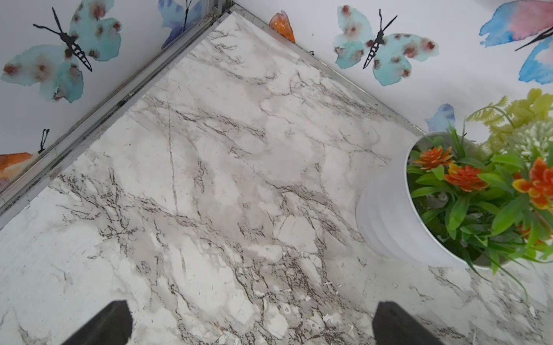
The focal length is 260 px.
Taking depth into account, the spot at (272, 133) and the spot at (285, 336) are 24 centimetres apart.
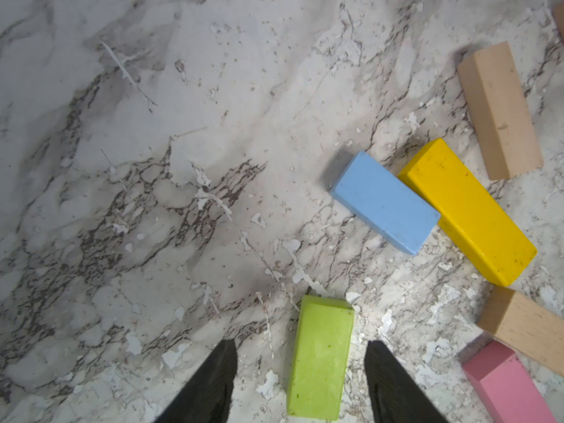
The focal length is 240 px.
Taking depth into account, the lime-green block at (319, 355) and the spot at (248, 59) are 17 centimetres apart.
